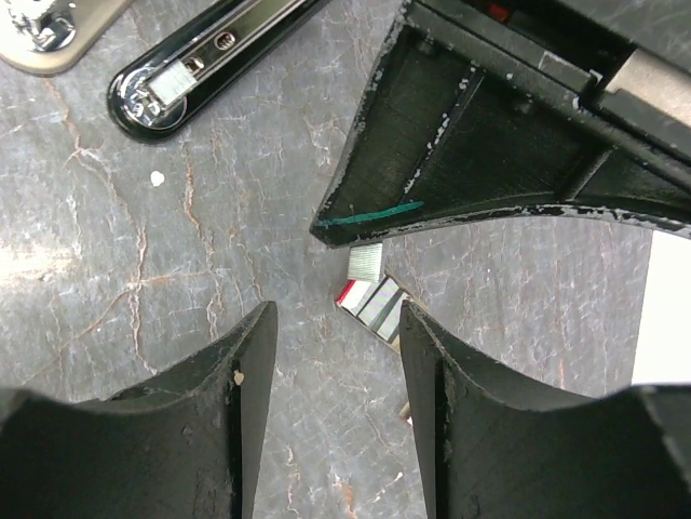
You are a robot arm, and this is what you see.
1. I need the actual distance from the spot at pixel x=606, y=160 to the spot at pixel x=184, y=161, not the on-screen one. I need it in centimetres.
approximately 19.4 centimeters
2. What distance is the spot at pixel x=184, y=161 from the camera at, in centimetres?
approximately 22.4 centimeters
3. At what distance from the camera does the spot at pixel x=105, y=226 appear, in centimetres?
approximately 20.9 centimeters
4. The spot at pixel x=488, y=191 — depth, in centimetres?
approximately 12.2 centimeters
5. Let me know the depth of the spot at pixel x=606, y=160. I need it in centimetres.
approximately 10.3 centimeters
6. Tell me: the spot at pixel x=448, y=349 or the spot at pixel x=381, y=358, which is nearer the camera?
the spot at pixel x=448, y=349
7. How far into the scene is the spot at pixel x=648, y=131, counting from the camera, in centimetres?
approximately 8.9 centimeters
